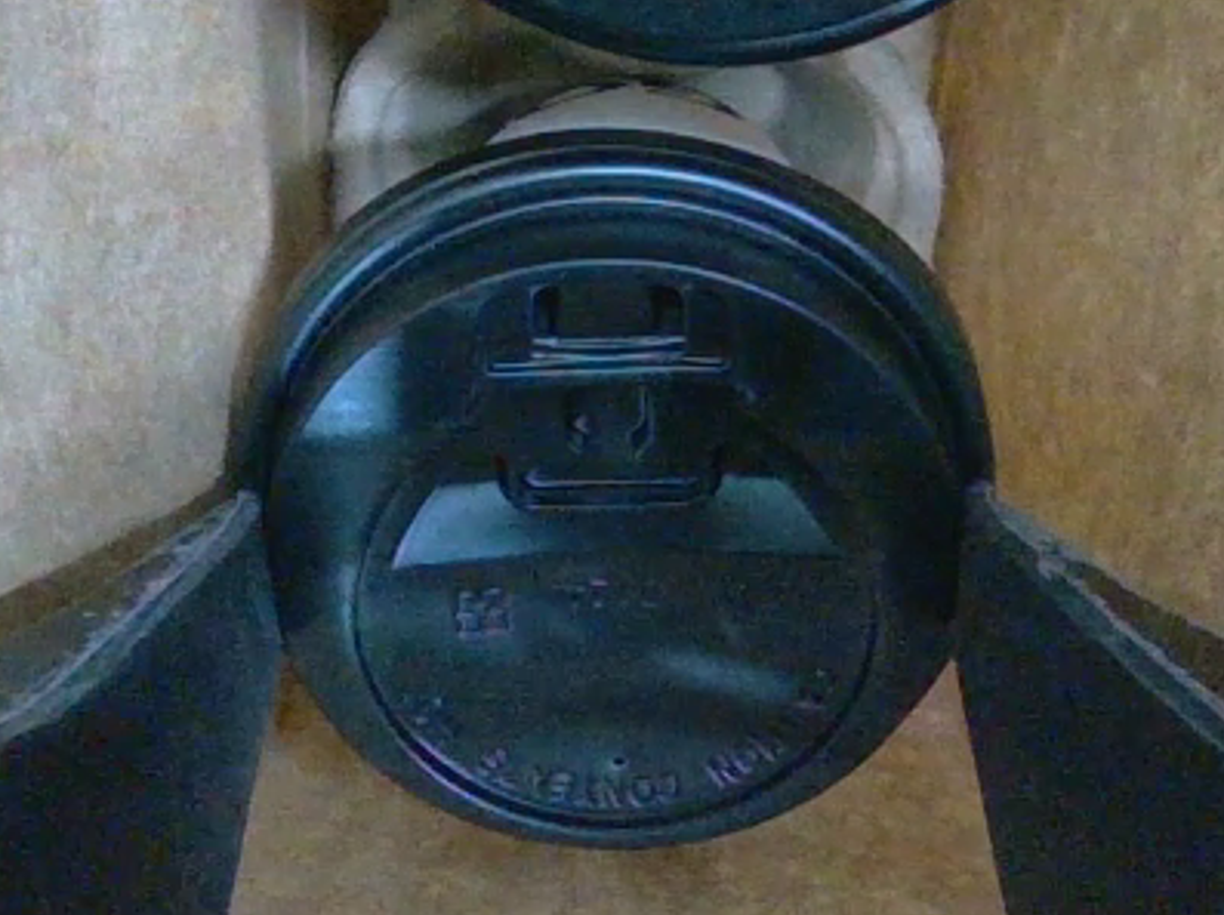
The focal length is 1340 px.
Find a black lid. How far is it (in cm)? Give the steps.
Position in the image: (615, 426)
Edge pixels: (551, 139), (699, 835)
Apparent size = √((699 - 551)² + (835 - 139)²) = 712 px
Actual size ≈ 7.2 cm
Distance from the camera = focal length × actual size / apparent size = 1340 × 7.2 / 712 = 13.6 cm
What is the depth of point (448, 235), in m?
0.131
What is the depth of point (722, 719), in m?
0.135
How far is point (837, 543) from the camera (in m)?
0.133
